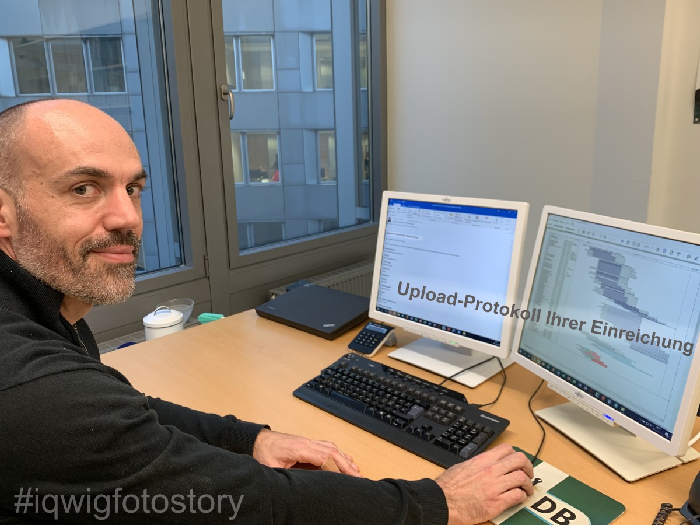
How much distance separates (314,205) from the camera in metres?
2.92

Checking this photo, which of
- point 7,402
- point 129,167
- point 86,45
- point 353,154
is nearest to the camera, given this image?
point 7,402

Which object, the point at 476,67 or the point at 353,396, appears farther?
the point at 476,67

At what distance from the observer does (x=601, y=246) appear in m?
1.10

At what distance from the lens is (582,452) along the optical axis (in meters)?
1.09

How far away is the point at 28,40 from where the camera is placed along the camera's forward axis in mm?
1838

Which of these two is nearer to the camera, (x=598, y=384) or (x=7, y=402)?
(x=7, y=402)

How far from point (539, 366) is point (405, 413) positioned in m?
0.32

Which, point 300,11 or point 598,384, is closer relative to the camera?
point 598,384

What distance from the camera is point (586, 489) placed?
0.97m

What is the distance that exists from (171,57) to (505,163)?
1.53 meters

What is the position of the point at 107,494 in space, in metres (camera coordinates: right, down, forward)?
(-0.32, 0.31, 0.72)

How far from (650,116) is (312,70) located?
1.56m

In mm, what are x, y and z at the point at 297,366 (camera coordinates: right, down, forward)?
(-145, 285, 1506)

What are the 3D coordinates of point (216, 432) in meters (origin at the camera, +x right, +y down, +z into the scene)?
(-0.28, 0.35, 1.14)

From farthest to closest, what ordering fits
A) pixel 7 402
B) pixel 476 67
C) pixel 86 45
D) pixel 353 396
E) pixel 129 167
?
pixel 476 67, pixel 86 45, pixel 353 396, pixel 129 167, pixel 7 402

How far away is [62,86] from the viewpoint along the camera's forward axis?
1.94m

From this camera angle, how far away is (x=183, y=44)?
2.13 meters

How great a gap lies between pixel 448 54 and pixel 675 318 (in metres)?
2.08

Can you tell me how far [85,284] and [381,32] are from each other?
243 centimetres

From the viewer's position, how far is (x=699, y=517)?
2.88 feet

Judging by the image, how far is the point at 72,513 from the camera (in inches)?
29.0

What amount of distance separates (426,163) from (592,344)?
1.96 metres
